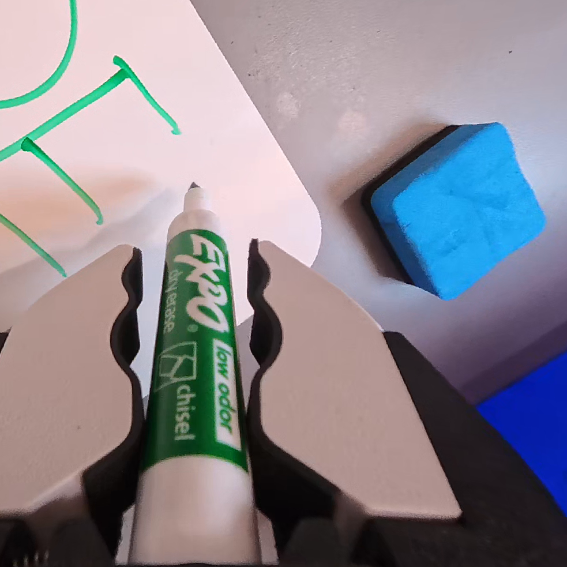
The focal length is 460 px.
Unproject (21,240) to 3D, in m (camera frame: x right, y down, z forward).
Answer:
(-0.092, -0.015, 0.146)

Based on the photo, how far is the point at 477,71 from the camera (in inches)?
7.76

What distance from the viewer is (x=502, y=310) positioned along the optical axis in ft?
0.76

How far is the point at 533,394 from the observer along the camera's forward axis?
233 mm

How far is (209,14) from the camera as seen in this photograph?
154 millimetres

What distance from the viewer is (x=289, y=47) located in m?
0.17

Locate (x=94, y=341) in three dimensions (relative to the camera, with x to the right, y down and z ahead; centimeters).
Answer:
(-3.8, 1.2, 8.6)

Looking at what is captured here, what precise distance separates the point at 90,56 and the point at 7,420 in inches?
4.83

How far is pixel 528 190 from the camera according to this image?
0.19m

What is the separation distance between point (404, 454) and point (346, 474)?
10mm

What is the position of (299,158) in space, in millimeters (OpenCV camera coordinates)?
(3, -47, 178)

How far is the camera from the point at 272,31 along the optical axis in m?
0.16

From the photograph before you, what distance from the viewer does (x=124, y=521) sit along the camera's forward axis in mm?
184

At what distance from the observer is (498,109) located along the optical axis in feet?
0.67
